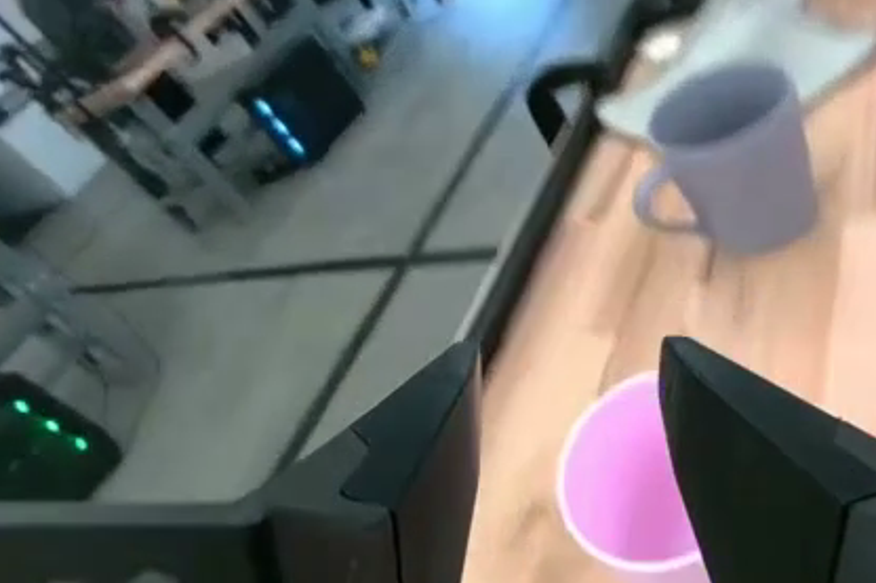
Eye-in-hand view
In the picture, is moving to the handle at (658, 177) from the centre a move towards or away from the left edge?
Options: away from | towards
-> away from
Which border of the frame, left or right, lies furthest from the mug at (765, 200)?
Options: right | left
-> left
